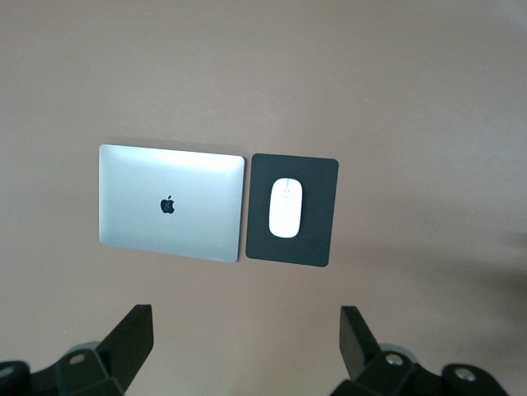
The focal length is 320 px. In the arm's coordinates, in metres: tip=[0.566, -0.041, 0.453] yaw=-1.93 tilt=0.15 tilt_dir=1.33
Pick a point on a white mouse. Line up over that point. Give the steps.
White mouse: at (286, 193)
Going straight down, the gripper lands at: (295, 209)
Gap right in the image ≈ -0.017 m
Gap up in the image ≈ 0.030 m
Image right, in the arm's axes = (cos(yaw), sin(yaw)) = (cos(-1.93), sin(-1.93)) = (-0.352, -0.936)
Image up, in the arm's axes = (-sin(yaw), cos(yaw)) = (0.936, -0.352)
Move = gap right × image right + gap up × image up = -0.017 × (-0.352, -0.936) + 0.030 × (0.936, -0.352) = (0.034, 0.005) m
Goal = tip + move = (0.566, -0.041) + (0.034, 0.005) = (0.600, -0.036) m
Distance to move = √(0.034² + 0.005²) = 0.034 m
Lined up to begin with (within 0.02 m)? 0.034 ≥ 0.02, so no
